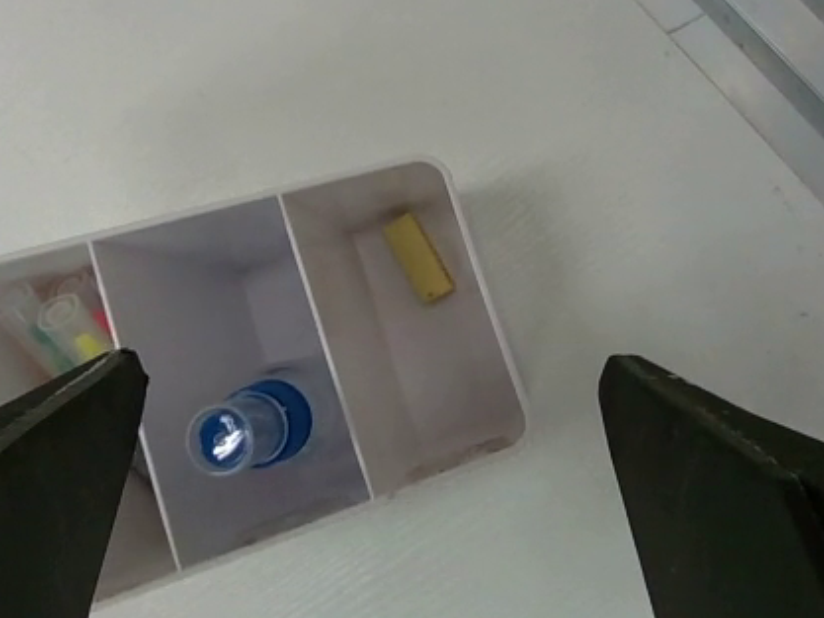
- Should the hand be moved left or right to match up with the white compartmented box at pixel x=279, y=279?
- left
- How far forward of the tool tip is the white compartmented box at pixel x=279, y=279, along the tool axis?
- 12.0 cm
